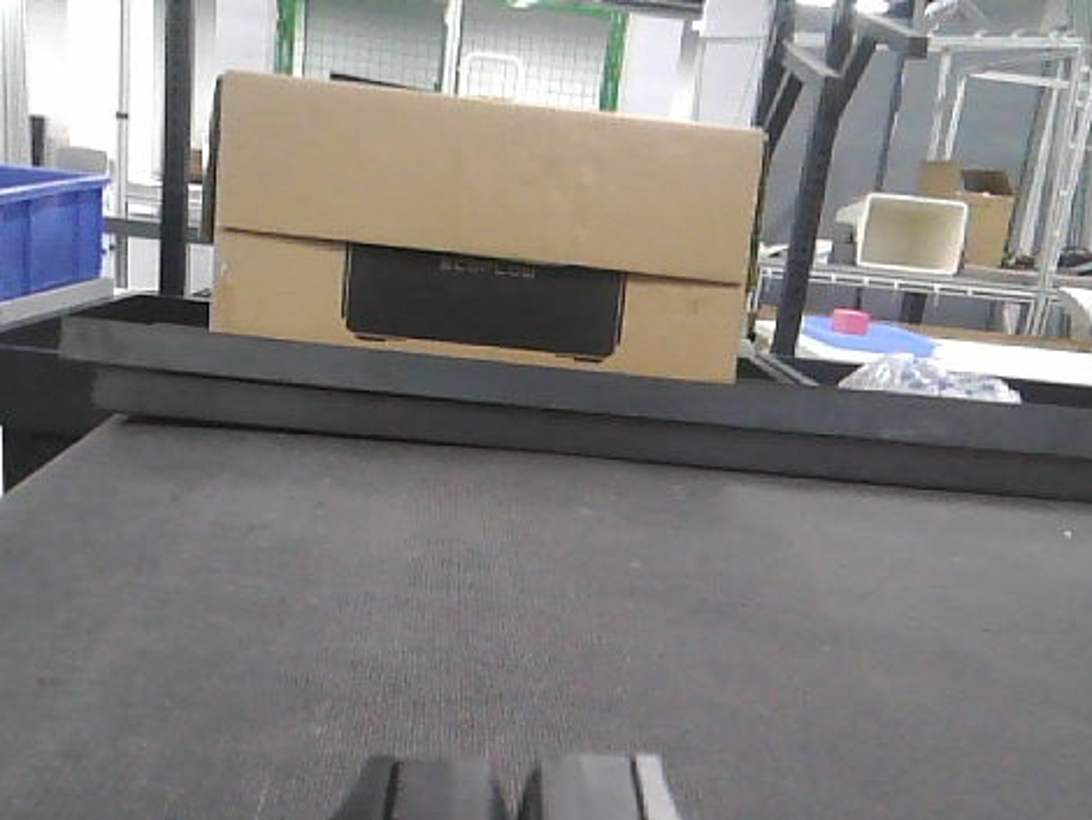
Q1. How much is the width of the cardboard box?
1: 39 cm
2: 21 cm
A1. 2

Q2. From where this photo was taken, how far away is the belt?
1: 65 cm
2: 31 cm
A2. 1

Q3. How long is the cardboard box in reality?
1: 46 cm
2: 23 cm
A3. 1

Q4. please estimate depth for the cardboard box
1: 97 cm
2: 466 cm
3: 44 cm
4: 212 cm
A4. 1

